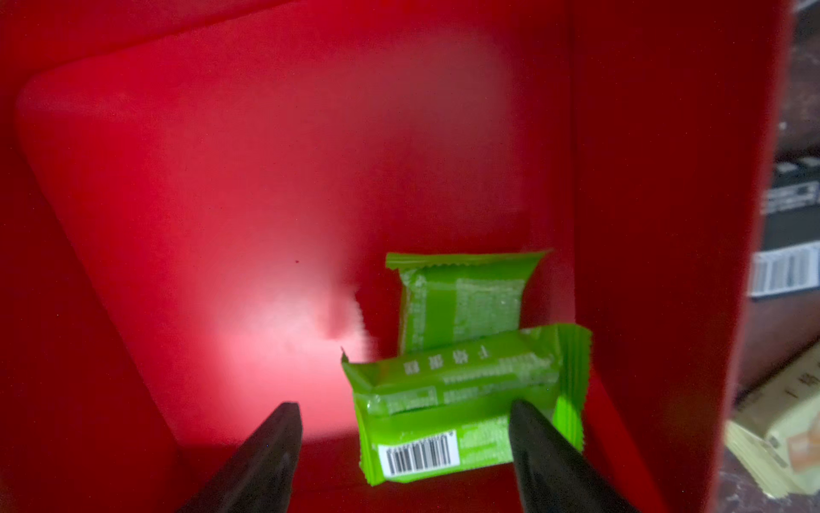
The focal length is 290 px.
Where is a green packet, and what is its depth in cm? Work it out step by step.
Location: (434, 399)
Opposite edges: (357, 421), (586, 388)
Apparent size = √((586 − 357)² + (421 − 388)²) = 231 px
True size ≈ 7.5 cm
Depth = focal length × true size ÷ apparent size = 290 × 7.5 ÷ 231 = 9.4 cm
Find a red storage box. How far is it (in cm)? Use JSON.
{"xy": [237, 145], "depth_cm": 9.8}
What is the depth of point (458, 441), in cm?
9.3
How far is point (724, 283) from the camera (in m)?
0.053
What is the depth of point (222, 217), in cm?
10.5
